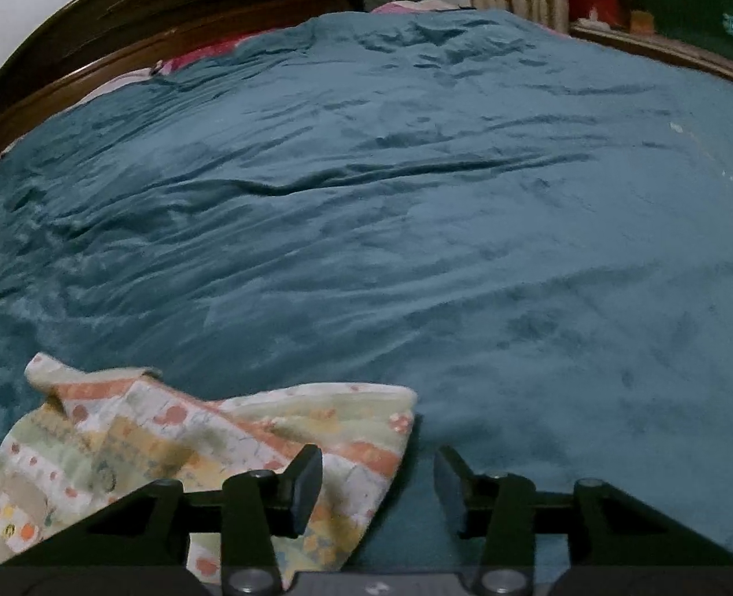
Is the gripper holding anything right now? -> No, its jaws are open and nothing is held between them.
What's the z-distance of the teal blanket at (436, 210) from the camera? In meters, please. Just the number. -> 0.382
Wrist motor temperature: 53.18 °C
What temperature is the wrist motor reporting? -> The wrist motor is reporting 53.18 °C.
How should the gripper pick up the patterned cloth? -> pinch a raised fold and lift gently
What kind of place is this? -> on a bed
